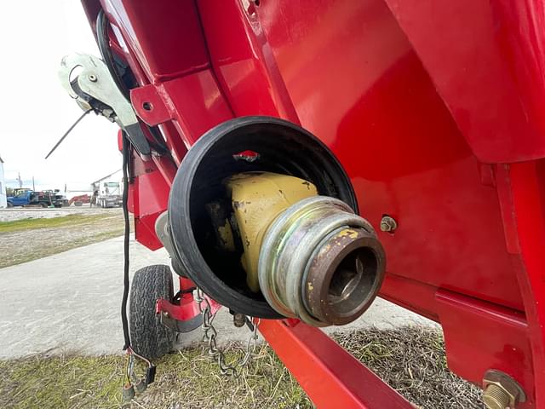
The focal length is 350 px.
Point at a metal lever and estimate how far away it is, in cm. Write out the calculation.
Location: (100, 95)
Edges: (65, 56), (150, 152)
Size in the image = sqrt((150 - 65)**2 + (152 - 56)**2) = 128 px
Real size ~ 32.9 cm
Depth = focal length * real size / size in the image = 350 * 32.9 / 128 = 90.0 cm
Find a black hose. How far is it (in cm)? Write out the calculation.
Location: (126, 239)
Edges: (124, 132), (126, 348)
Size in the image = sqrt((126 - 124)**2 + (348 - 132)**2) = 216 px
Real size ~ 64.4 cm
Depth = focal length * real size / size in the image = 350 * 64.4 / 216 = 104.4 cm
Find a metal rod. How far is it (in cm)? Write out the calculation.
Location: (67, 132)
Edges: (45, 158), (88, 109)
Size in the image = sqrt((88 - 45)**2 + (158 - 109)**2) = 65 px
Real size ~ 17.7 cm
Depth = focal length * real size / size in the image = 350 * 17.7 / 65 = 95.3 cm
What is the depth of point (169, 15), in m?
0.68
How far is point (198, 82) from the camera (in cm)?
76.5
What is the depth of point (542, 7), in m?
0.35
